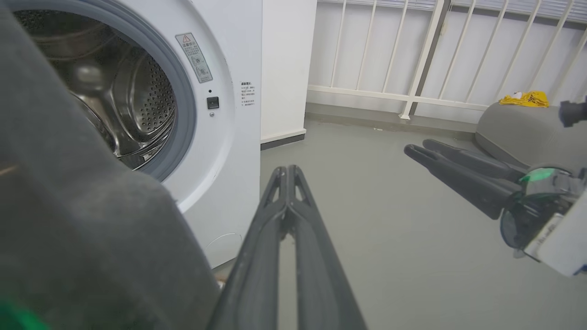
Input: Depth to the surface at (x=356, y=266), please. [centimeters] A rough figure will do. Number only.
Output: 68
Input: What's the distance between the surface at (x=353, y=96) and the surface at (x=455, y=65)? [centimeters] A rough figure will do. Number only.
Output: 73
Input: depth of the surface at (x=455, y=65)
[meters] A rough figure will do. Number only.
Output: 1.55
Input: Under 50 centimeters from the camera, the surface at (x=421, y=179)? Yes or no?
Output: No
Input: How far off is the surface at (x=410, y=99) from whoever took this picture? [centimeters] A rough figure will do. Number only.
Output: 170
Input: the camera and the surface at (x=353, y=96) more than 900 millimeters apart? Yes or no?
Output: Yes
